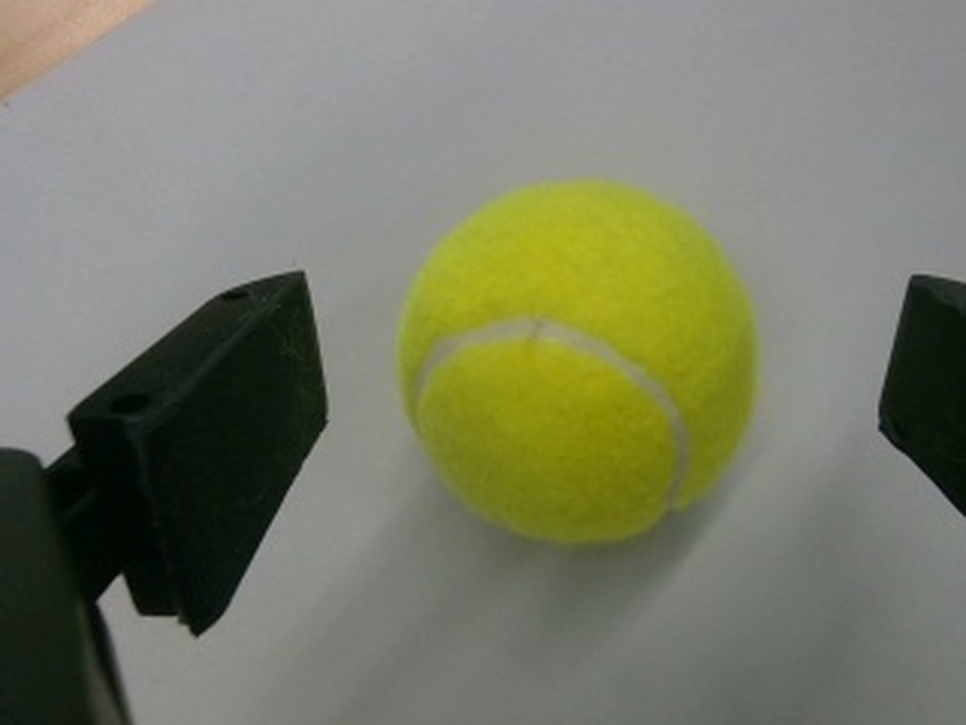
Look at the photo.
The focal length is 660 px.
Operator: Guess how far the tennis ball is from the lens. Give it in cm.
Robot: About 9.5 cm
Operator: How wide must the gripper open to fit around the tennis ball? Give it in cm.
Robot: About 5.8 cm
